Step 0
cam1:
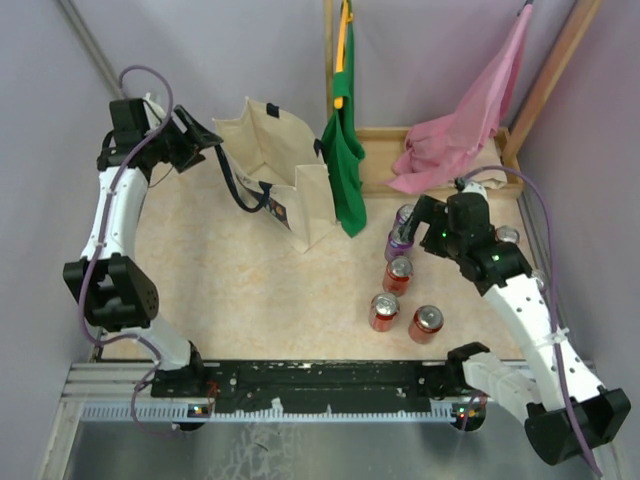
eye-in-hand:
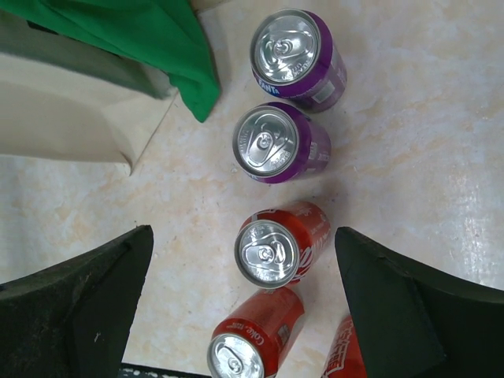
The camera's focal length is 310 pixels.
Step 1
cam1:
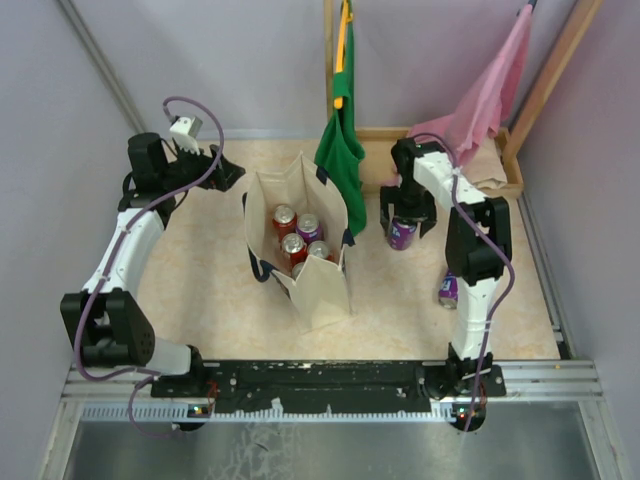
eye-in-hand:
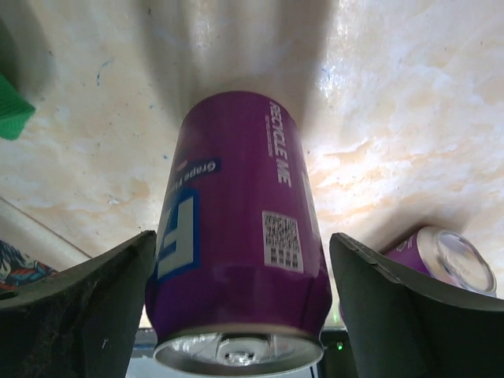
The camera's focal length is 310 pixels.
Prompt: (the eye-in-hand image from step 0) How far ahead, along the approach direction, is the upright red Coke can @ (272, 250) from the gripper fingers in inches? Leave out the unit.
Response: 1.4

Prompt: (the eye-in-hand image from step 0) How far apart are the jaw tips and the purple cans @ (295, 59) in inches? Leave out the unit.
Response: 5.5

